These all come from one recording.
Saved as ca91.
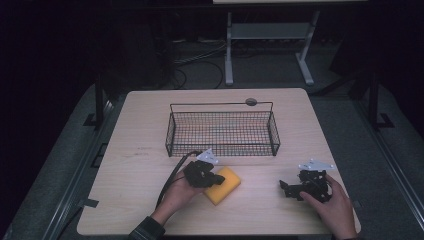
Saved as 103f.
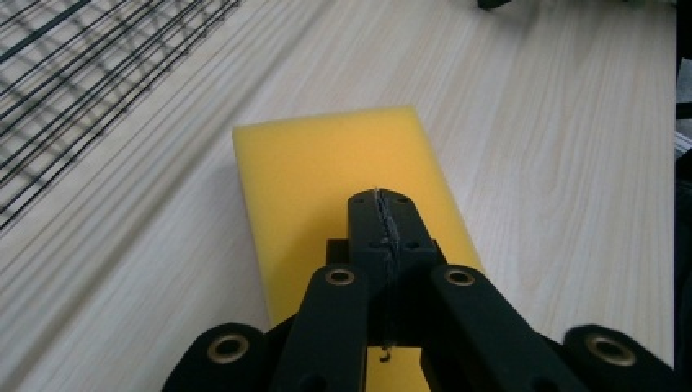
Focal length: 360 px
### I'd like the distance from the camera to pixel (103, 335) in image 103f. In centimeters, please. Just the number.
11.4

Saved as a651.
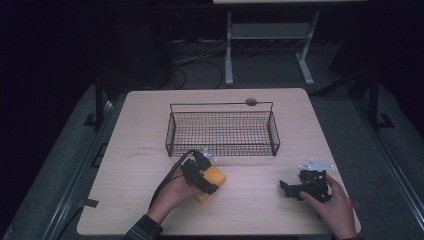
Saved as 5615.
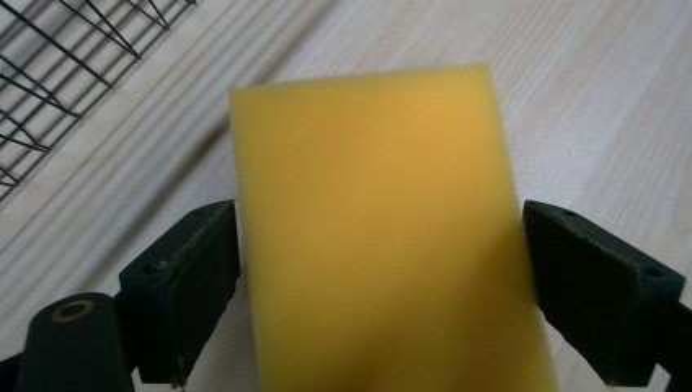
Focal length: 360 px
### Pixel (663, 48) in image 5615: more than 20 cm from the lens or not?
No

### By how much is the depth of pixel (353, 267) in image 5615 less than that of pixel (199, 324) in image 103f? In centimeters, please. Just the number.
4.0

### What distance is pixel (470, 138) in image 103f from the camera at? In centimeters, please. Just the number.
17.8

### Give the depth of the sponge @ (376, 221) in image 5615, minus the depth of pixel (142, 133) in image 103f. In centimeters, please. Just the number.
-6.2

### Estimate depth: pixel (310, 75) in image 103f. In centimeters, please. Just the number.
17.3

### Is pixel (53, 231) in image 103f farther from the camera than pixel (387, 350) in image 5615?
Yes

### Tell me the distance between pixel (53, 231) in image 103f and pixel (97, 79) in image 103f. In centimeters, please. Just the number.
6.7

